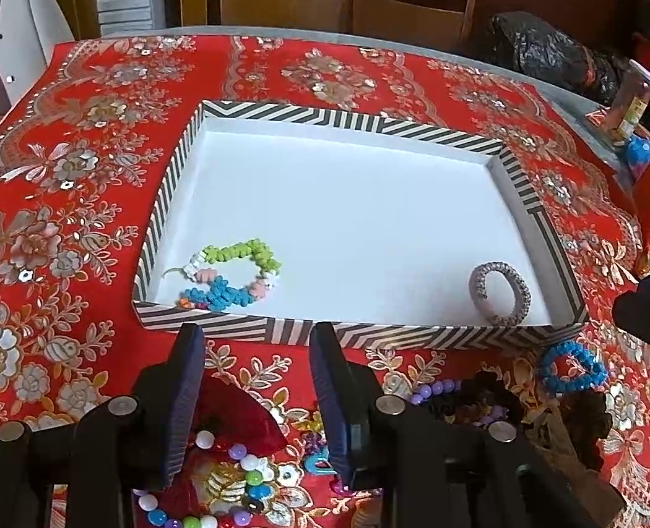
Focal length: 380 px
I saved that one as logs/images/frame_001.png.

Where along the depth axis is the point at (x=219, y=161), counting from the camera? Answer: 33.0 cm
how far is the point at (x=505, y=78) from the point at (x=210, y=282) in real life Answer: 67.3 cm
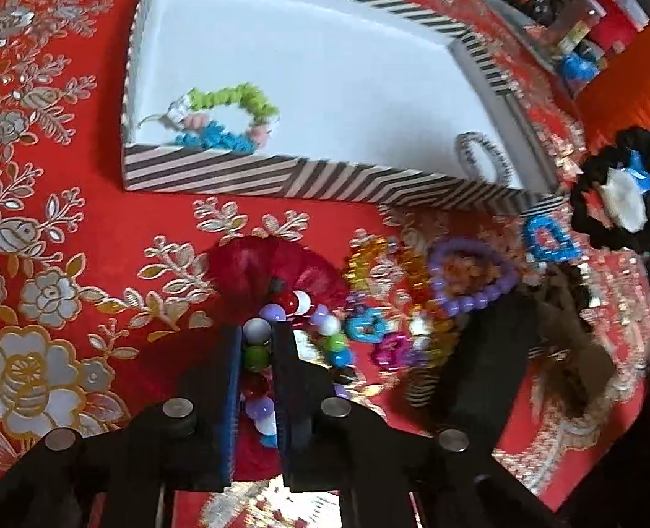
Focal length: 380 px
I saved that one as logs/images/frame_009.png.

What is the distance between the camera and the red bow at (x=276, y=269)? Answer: 16.8 cm
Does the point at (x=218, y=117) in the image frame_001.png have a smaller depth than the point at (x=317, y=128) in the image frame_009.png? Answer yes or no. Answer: no
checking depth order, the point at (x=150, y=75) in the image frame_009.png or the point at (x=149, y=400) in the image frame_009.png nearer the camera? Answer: the point at (x=149, y=400) in the image frame_009.png
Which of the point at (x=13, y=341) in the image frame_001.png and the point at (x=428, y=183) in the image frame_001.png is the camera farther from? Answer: the point at (x=428, y=183) in the image frame_001.png
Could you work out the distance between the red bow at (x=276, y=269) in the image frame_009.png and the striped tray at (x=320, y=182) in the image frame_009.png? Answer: 5.3 cm
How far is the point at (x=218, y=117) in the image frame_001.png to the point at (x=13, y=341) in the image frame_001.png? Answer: 27.5 cm
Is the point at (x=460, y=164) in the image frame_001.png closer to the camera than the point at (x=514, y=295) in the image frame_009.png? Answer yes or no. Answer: no
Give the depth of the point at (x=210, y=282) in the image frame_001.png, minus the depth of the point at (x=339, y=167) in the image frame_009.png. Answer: 7.2 cm
